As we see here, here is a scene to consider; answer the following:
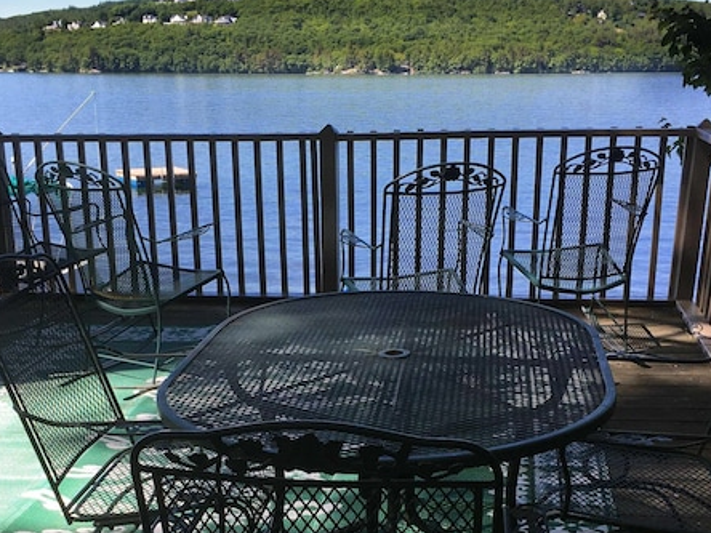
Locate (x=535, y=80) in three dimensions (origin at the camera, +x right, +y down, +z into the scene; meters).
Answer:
(2.51, -2.59, 10.56)

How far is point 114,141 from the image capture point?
478cm

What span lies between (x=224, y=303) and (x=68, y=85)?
1318cm

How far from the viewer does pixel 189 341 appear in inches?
174

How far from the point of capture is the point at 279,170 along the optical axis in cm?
488

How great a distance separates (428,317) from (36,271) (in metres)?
1.32

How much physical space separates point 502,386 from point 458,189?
2307 millimetres

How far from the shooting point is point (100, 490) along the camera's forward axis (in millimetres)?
2150

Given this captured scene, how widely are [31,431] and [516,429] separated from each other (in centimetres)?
128

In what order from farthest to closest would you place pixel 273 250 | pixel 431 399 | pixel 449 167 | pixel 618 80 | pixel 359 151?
pixel 273 250 > pixel 618 80 > pixel 359 151 > pixel 449 167 > pixel 431 399

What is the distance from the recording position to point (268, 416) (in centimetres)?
184

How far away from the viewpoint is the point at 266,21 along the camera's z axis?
1210 cm

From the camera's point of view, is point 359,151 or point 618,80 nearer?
point 359,151

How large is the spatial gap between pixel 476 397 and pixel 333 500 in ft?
2.12

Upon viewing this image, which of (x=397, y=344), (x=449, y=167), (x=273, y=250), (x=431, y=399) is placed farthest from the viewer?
(x=273, y=250)

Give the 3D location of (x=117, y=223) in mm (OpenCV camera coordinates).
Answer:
(-1328, -243, 4256)

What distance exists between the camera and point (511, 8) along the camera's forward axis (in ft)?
36.6

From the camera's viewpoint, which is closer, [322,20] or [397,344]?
[397,344]

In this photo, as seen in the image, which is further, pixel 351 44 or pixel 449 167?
pixel 351 44

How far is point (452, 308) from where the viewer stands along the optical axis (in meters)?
2.64

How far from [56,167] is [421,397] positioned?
2989 mm

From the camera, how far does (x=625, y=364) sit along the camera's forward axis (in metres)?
3.98

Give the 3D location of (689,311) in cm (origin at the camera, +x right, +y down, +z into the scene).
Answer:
(202, 27, 466)
